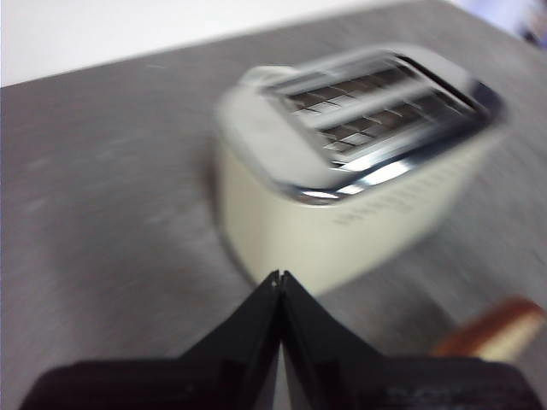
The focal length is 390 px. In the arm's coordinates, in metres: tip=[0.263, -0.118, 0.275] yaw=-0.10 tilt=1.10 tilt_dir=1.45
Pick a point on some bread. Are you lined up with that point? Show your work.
Bread: pixel (500, 328)
Where the gripper would land, going straight down: below the image
Gap right in the image ≈ 0.161 m
Gap up in the image ≈ 0.061 m
Image right, in the arm's axes = (cos(yaw), sin(yaw)) = (cos(-0.10), sin(-0.10)) = (0.995, -0.100)
Image up, in the arm's axes = (-sin(yaw), cos(yaw)) = (0.100, 0.995)
Move = gap right × image right + gap up × image up = 0.161 × (0.995, -0.100) + 0.061 × (0.100, 0.995) = (0.166, 0.045) m
Goal = tip + move = (0.263, -0.118) + (0.166, 0.045) = (0.429, -0.073) m
Distance to move = √(0.166² + 0.045²) = 0.172 m
Lined up (within 0.02 m)? 0.172 ≥ 0.02, so no
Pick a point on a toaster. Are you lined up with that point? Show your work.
Toaster: pixel (342, 171)
Where the gripper would land, going straight down: below the image
Gap right in the image ≈ 0.047 m
Gap up in the image ≈ 0.145 m
Image right, in the arm's axes = (cos(yaw), sin(yaw)) = (cos(-0.10), sin(-0.10)) = (0.995, -0.100)
Image up, in the arm's axes = (-sin(yaw), cos(yaw)) = (0.100, 0.995)
Move = gap right × image right + gap up × image up = 0.047 × (0.995, -0.100) + 0.145 × (0.100, 0.995) = (0.061, 0.140) m
Goal = tip + move = (0.263, -0.118) + (0.061, 0.140) = (0.324, 0.022) m
Distance to move = √(0.061² + 0.140²) = 0.153 m
Lined up (within 0.02 m)? 0.153 ≥ 0.02, so no
